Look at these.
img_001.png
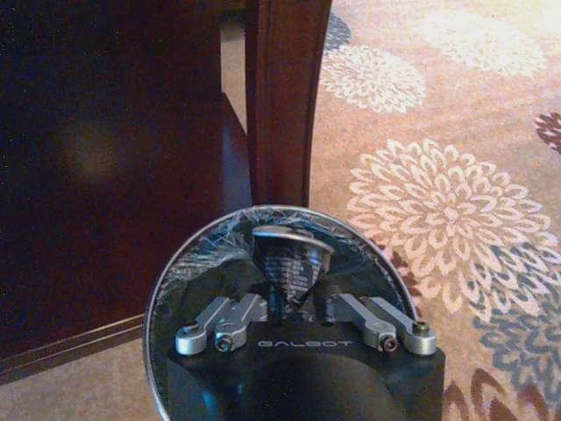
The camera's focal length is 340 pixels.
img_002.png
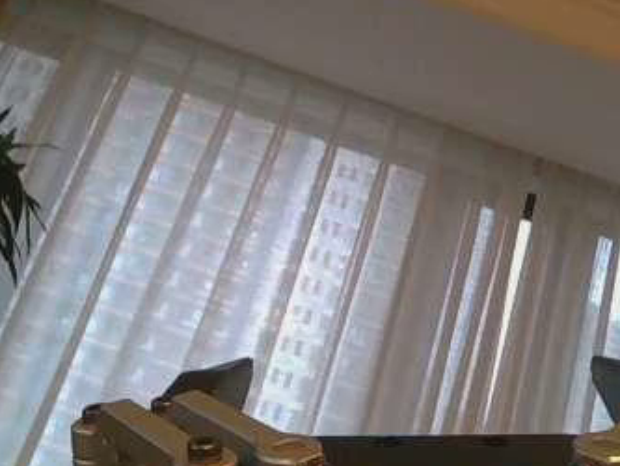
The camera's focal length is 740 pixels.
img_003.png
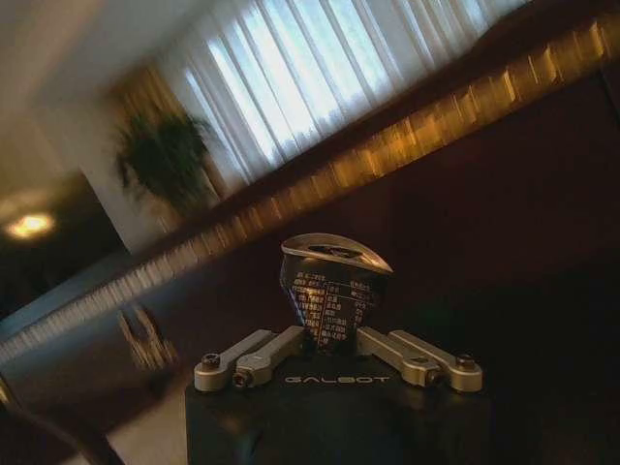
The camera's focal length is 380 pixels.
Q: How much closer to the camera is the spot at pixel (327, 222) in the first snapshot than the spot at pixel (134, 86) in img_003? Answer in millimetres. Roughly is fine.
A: 2690
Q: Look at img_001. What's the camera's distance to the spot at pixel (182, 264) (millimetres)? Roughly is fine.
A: 313
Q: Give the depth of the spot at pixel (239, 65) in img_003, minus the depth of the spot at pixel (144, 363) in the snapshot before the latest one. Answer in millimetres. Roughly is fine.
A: 433
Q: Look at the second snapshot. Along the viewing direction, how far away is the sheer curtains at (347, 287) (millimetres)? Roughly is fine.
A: 2468
